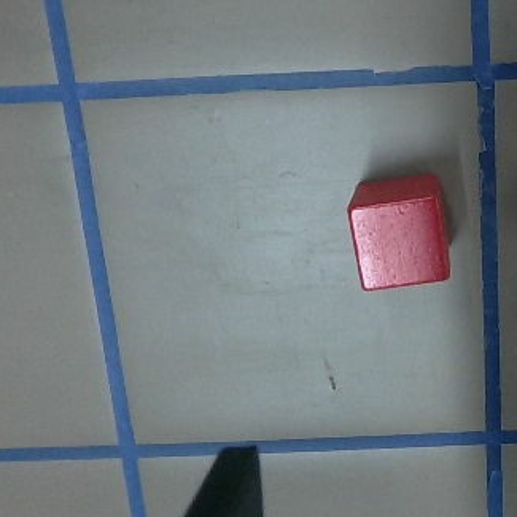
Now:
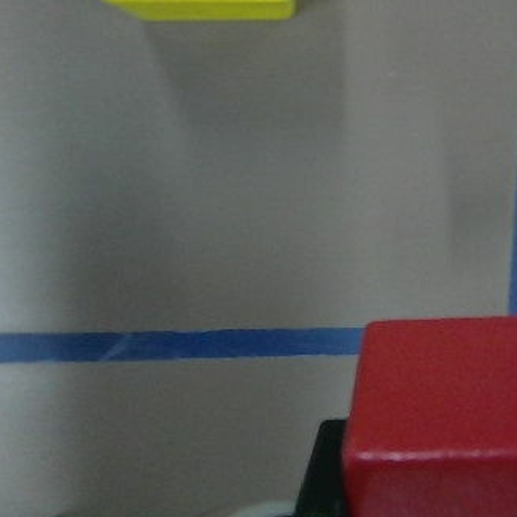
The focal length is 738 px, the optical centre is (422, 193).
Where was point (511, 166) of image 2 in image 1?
out of view
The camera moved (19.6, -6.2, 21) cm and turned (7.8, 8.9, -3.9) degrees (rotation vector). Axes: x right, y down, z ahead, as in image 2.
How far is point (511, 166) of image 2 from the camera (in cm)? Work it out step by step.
In image 1: out of view, so can't triangulate
Estimated depth ≈ 24.3 cm
